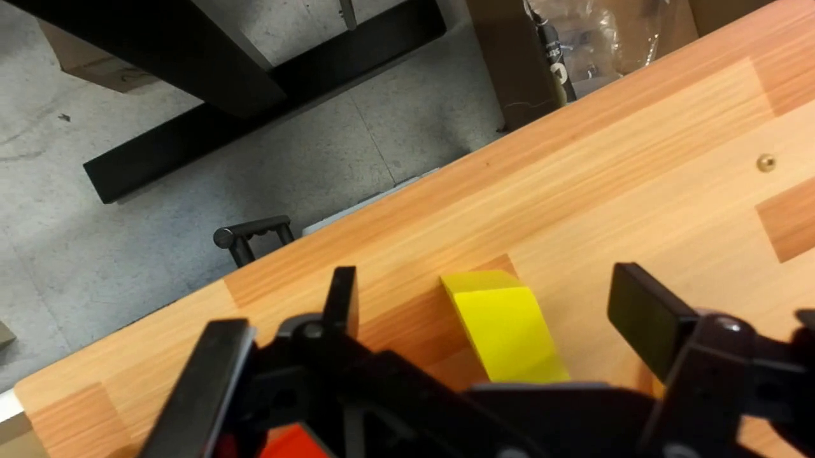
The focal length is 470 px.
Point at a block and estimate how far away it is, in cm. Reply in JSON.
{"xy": [512, 333], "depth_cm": 17.0}
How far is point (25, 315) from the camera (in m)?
0.79
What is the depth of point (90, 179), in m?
0.78
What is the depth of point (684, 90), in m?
0.21
